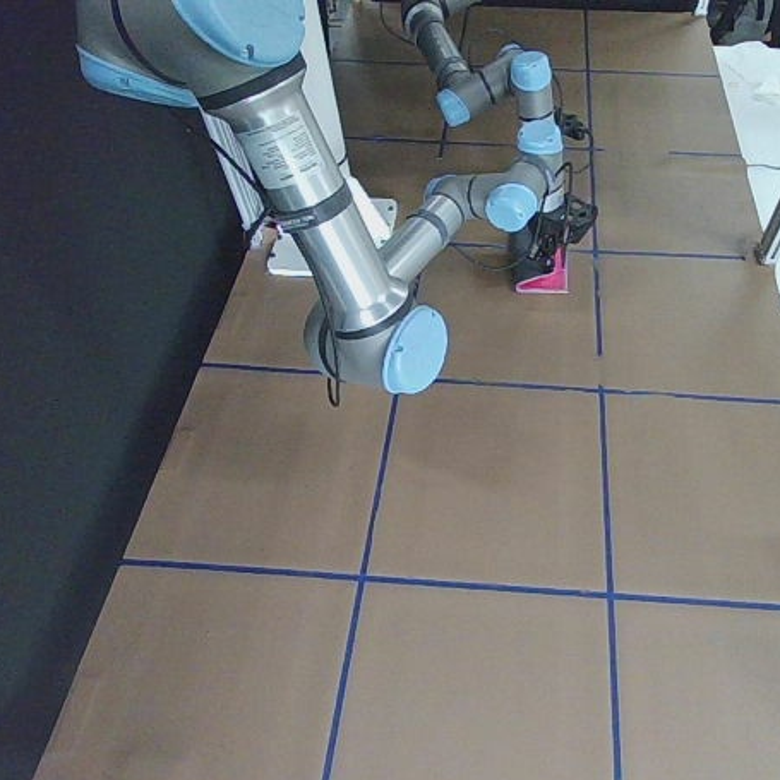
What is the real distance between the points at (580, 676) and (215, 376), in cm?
87.3
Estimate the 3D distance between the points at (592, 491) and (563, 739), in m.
0.397
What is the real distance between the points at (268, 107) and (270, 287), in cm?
81.3
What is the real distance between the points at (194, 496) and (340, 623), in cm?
35.6
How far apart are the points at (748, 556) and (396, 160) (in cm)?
126.4
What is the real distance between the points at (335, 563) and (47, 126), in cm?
75.9
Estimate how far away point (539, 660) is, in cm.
95.0
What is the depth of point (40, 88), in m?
0.862
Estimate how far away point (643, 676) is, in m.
0.935
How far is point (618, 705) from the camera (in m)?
0.913
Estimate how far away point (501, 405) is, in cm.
121.6
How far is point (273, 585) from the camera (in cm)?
101.2
